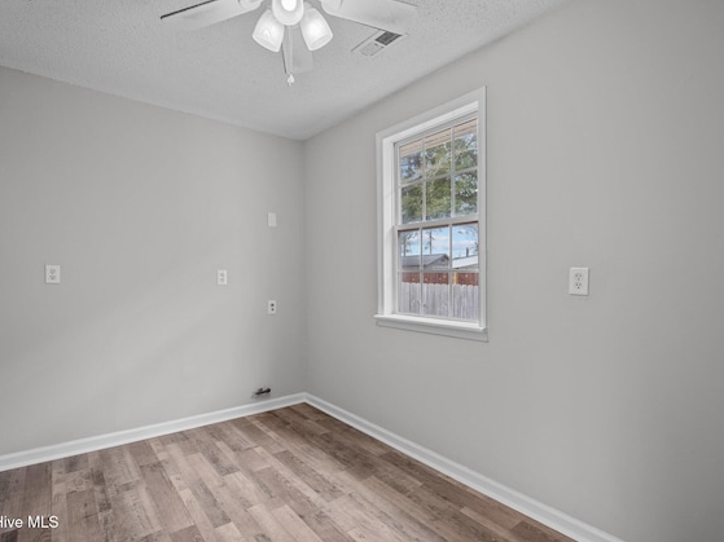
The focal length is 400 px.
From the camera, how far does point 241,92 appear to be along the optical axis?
281cm

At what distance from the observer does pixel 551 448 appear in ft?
6.44

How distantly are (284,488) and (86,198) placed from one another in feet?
7.53

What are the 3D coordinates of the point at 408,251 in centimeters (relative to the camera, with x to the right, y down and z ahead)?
(34, -14, 291)

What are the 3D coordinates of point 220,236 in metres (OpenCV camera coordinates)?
(-1.18, -0.29, 3.30)

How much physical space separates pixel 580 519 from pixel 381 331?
61.9 inches

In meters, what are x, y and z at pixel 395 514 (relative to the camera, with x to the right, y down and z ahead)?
(0.17, 1.23, 2.02)

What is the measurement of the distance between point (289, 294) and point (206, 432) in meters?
1.33

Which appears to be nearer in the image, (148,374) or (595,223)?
(595,223)

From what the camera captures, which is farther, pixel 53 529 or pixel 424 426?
pixel 424 426

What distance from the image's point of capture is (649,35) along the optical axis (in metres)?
1.64

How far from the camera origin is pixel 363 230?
3.15 m

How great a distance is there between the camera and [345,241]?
10.9 feet

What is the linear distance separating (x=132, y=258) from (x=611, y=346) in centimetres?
301

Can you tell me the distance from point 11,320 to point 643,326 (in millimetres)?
3412

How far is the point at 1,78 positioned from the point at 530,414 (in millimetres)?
3637

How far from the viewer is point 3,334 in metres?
2.41

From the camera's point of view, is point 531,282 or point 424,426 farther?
point 424,426

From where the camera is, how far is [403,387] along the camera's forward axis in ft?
9.09

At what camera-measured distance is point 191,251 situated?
3.16m

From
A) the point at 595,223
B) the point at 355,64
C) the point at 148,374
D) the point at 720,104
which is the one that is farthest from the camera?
the point at 148,374

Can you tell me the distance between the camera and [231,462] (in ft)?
8.39

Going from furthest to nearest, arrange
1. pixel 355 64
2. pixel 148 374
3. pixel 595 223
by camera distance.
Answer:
pixel 148 374 > pixel 355 64 > pixel 595 223
